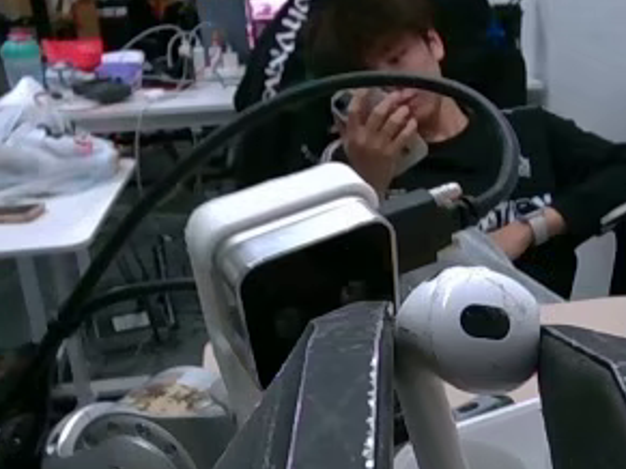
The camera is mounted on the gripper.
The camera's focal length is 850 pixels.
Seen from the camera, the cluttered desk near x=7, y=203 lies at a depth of 160.6 cm.
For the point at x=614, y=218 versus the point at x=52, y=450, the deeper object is the point at x=614, y=218.
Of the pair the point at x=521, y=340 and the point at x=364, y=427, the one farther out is the point at x=521, y=340.
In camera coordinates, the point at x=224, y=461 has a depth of 6.7 cm.
